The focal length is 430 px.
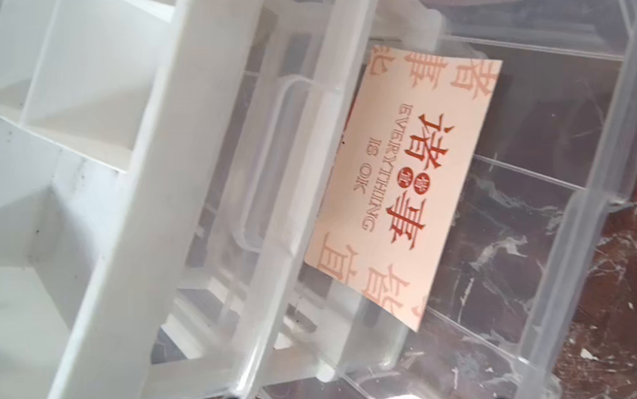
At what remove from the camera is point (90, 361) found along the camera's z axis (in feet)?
0.589

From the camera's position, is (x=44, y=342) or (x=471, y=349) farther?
(x=471, y=349)

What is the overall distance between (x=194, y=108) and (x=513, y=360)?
0.238 m

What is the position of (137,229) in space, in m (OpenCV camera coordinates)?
(-0.067, 0.010, 0.173)

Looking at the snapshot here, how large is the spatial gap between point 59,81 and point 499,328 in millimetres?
276

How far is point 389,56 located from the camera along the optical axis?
27.6 cm

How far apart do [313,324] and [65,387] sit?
15.1cm

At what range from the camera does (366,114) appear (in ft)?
0.926

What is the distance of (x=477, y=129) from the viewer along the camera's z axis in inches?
8.84

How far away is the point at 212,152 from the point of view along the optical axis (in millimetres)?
183

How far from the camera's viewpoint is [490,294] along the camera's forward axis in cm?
29.1

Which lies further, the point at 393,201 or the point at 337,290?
the point at 337,290

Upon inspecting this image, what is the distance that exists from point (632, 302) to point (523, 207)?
7.9cm

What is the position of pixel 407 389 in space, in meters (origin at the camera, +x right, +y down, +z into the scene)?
(0.068, 0.129, 0.326)

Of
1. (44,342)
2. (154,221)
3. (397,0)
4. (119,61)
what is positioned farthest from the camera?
(397,0)

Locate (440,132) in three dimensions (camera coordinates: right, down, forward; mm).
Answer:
(71, -36, 244)

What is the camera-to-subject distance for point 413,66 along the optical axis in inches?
10.45

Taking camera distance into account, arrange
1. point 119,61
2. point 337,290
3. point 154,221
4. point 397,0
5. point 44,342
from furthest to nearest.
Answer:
point 337,290 > point 397,0 > point 44,342 > point 119,61 > point 154,221

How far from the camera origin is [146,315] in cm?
18.7

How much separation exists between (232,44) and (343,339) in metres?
0.181

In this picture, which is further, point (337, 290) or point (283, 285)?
point (337, 290)

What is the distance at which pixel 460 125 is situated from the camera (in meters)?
0.233

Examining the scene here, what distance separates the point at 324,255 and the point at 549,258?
143 mm
